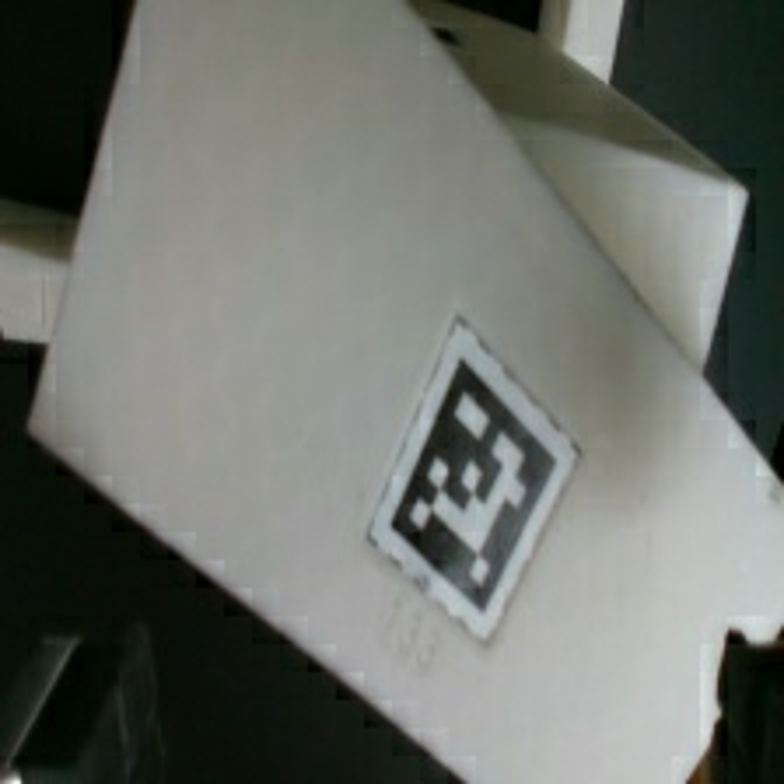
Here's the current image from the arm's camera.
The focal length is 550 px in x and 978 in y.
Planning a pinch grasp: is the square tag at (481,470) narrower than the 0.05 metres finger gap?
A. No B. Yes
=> B
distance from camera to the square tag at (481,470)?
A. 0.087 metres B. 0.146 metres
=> A
